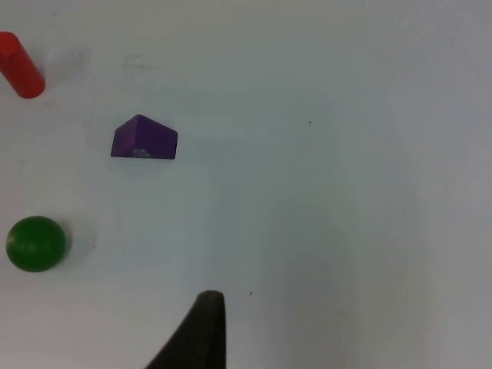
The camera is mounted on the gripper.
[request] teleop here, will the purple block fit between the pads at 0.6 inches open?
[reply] No
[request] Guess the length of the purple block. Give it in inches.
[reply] 2
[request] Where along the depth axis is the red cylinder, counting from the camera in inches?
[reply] 16
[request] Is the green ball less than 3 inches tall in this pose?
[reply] Yes
